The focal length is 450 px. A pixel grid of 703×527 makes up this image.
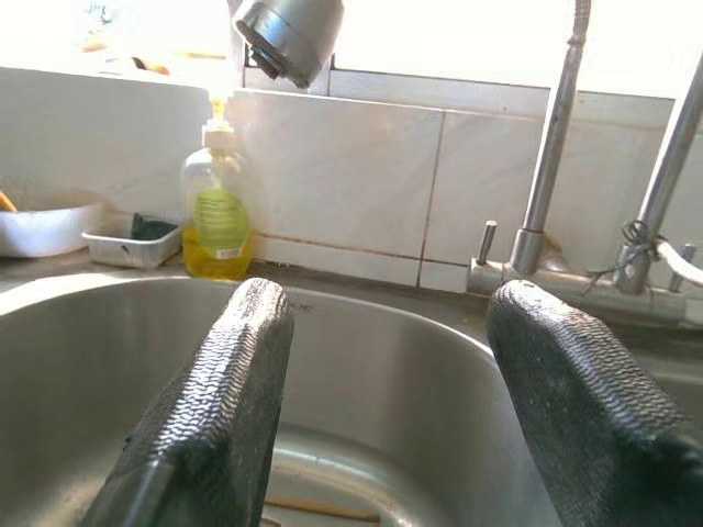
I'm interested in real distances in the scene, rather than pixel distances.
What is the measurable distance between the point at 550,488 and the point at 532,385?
17 mm

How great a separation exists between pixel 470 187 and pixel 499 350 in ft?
1.203

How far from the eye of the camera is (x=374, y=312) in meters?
0.430

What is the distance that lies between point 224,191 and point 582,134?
13.11 inches

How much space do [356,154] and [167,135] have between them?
207 mm

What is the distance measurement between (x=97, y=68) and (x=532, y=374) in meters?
0.676

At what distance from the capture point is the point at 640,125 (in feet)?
1.428

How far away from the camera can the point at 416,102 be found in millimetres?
470

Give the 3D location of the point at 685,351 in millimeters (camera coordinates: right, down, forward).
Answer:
(295, 82, 397)

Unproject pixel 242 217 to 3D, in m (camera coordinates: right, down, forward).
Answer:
(-0.108, -0.040, 0.438)

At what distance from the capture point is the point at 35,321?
36.3 cm

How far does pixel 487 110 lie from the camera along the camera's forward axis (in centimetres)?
46.1

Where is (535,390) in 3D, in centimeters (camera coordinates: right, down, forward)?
(3.3, 2.3, 8.0)

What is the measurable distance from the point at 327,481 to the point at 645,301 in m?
0.336

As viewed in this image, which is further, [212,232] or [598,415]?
[212,232]

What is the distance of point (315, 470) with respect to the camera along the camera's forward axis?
18.23 inches

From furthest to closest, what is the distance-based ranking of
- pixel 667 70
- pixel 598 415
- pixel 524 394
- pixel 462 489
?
pixel 667 70 → pixel 462 489 → pixel 524 394 → pixel 598 415

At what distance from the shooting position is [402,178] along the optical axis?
45.0 cm

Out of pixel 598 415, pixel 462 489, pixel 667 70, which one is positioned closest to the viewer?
pixel 598 415

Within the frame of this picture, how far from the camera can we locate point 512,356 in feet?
0.292

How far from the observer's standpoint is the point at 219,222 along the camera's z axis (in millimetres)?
427

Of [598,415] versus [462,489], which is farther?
[462,489]
